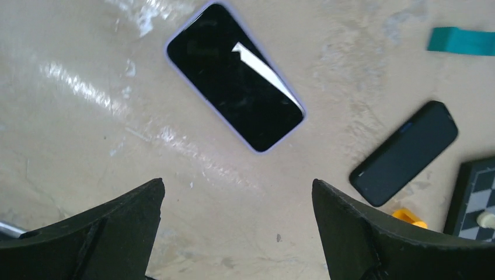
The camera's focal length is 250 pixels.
<question>Can you estimate how long the phone seen at x=425, y=135 is in millimetres?</question>
<answer>150 millimetres</answer>
